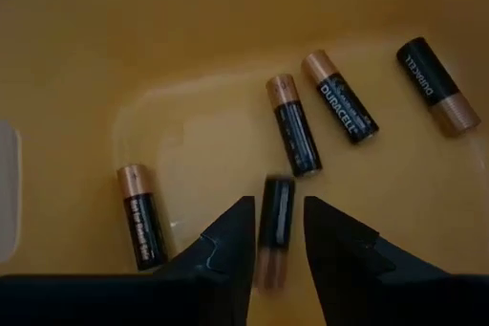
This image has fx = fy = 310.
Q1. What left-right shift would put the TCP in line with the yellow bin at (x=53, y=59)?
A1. Left 8.6 centimetres

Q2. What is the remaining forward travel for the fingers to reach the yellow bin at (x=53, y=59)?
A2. 2.9 centimetres

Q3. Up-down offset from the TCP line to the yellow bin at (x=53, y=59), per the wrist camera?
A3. Up 4.9 centimetres

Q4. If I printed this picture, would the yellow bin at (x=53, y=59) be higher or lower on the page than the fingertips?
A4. Higher

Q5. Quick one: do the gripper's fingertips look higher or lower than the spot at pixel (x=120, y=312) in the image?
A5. Higher

